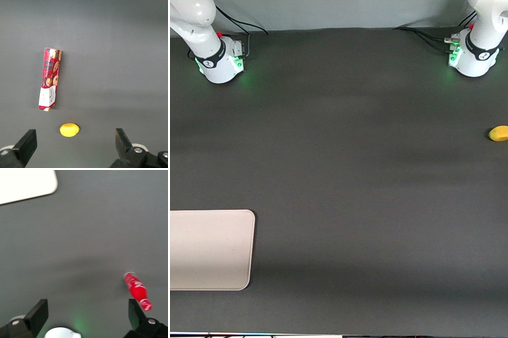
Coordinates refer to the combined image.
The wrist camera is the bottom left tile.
A gripper closing on the bottle at x=137, y=291 needs an opening of about 2 inches.
The bottle at x=137, y=291 appears at a camera distance of 17 inches.
